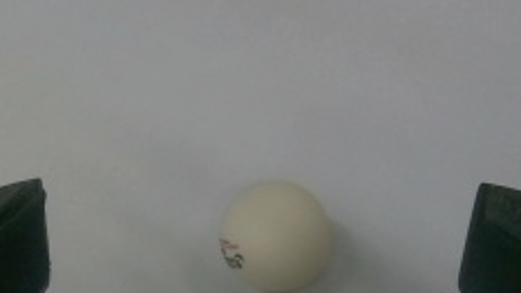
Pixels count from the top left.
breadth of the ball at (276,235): 0.039 metres
